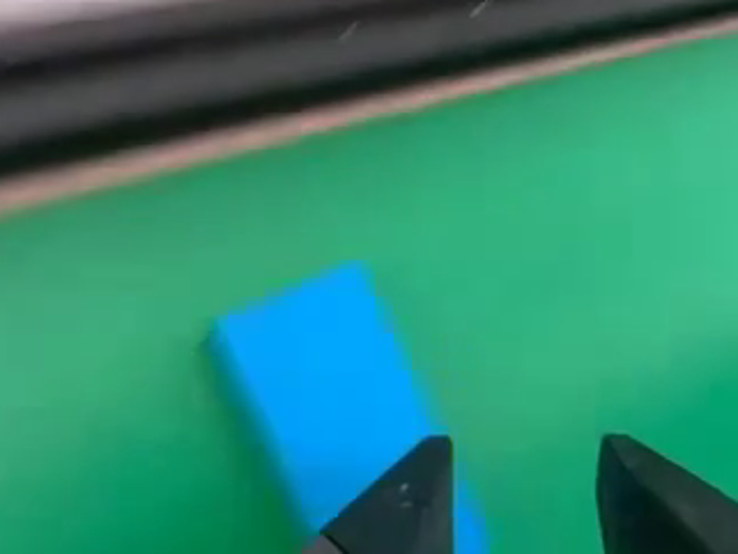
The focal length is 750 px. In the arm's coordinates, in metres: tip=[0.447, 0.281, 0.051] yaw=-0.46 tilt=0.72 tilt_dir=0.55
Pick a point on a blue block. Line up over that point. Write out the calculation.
Blue block: at (327, 396)
Where the gripper would land: (431, 492)
Error right in the image ≈ -0.022 m
Error up in the image ≈ 0.016 m
Image right, in the arm's axes = (cos(yaw), sin(yaw)) = (cos(-0.46), sin(-0.46)) = (0.896, -0.444)
Image up, in the arm's axes = (-sin(yaw), cos(yaw)) = (0.444, 0.896)
Move = error right × image right + error up × image up = -0.022 × (0.896, -0.444) + 0.016 × (0.444, 0.896) = (-0.013, 0.024) m
New position = tip + move = (0.447, 0.281) + (-0.013, 0.024) = (0.434, 0.305) m
Length of the move = √((-0.013)² + 0.024²) = 0.027 m
Lined up before moving (within 0.02 m)? 0.027 ≥ 0.02, so no
